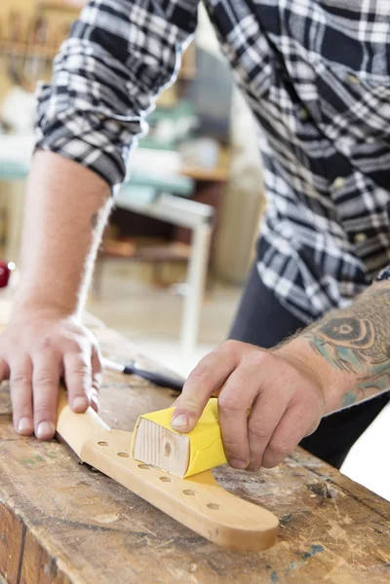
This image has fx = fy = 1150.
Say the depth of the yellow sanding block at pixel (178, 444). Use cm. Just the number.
95.2
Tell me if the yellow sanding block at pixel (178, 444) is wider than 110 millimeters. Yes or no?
No
